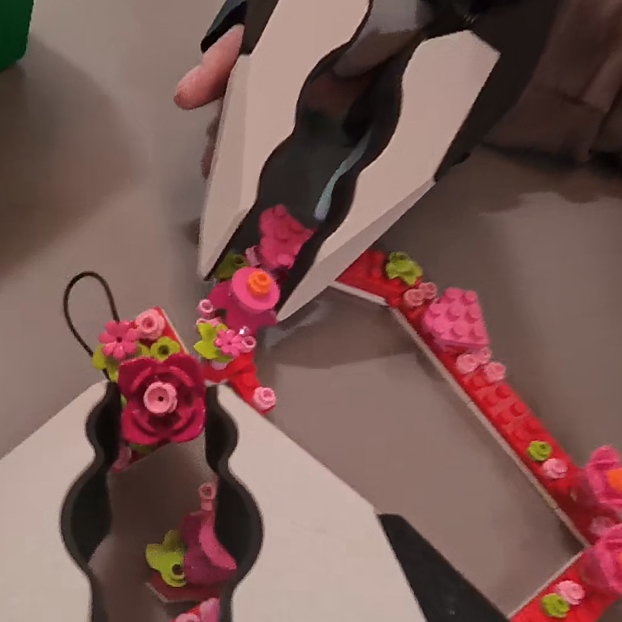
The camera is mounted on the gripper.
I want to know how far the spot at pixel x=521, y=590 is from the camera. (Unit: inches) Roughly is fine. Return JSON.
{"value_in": 8}
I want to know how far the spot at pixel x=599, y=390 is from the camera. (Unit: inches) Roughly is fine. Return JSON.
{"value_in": 12}
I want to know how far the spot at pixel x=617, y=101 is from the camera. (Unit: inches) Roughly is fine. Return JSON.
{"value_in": 15}
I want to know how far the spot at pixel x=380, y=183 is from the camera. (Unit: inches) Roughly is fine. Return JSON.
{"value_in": 9}
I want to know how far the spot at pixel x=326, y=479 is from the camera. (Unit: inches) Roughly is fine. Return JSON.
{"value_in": 4}
